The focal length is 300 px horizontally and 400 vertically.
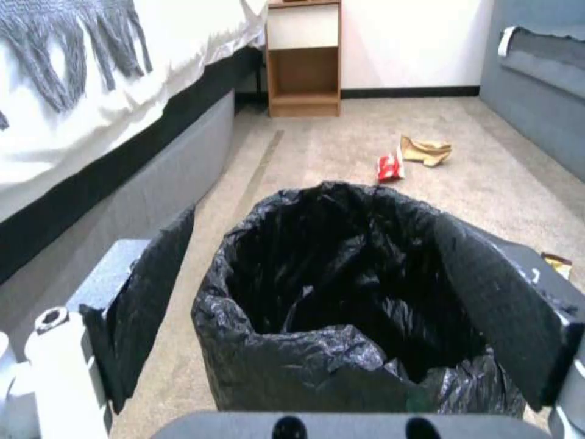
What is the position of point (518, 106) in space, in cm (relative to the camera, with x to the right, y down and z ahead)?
(100.0, -37.2, 129.9)

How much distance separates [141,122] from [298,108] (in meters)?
1.137

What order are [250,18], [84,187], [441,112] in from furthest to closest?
[441,112] > [250,18] > [84,187]

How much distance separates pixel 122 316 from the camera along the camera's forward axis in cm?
8.5

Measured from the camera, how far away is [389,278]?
39.4 cm

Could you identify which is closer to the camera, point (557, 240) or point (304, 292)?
point (304, 292)

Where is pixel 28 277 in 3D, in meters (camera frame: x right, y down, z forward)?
(-0.437, 0.073, 0.491)

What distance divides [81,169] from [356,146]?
3.357 feet

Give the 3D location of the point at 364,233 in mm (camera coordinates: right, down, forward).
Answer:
(97, 15, 399)

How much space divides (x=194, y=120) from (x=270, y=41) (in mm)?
741

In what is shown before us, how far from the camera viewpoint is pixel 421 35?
1702mm

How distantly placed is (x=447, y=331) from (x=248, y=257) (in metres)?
0.228

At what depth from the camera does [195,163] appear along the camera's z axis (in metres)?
0.948

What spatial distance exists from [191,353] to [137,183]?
341mm

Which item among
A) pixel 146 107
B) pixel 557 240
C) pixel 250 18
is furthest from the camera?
pixel 250 18

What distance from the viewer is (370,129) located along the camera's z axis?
1.440m

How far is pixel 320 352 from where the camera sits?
0.168m

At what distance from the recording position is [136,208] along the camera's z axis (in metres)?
0.716

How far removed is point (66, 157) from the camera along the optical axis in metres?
0.453

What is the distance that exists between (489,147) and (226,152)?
1.076 meters

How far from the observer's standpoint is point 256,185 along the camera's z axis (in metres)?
1.076

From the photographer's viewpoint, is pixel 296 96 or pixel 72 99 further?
pixel 296 96
